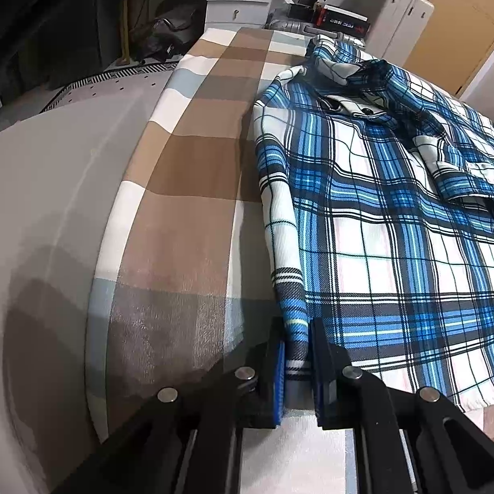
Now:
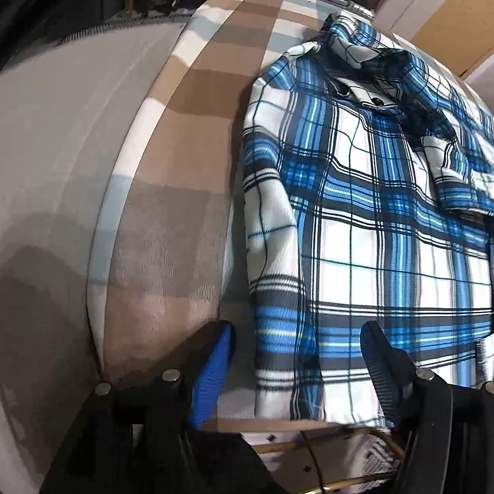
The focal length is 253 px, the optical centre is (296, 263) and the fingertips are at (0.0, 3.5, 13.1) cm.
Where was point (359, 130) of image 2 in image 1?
[355, 139]
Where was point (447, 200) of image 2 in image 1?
[448, 191]
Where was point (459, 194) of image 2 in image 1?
[458, 183]
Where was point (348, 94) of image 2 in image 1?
[339, 108]
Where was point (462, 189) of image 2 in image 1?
[460, 178]
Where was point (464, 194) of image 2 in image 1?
[462, 182]
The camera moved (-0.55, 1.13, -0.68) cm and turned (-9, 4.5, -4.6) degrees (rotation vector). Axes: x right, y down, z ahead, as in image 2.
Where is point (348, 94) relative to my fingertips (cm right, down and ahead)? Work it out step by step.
Same point in image 1: (339, 108)
Lens distortion: too large to triangulate
Depth by eye ≈ 20.0 cm
Right of the camera ≈ 5.0 cm
Down from the camera ≈ -16.3 cm
Offset = (right, down, depth) − fingertips = (5.0, -16.3, 20.0) − (0.0, 3.5, 13.1) = (5.0, -19.8, 6.9) cm
Would closing now pinch that exact spot? no
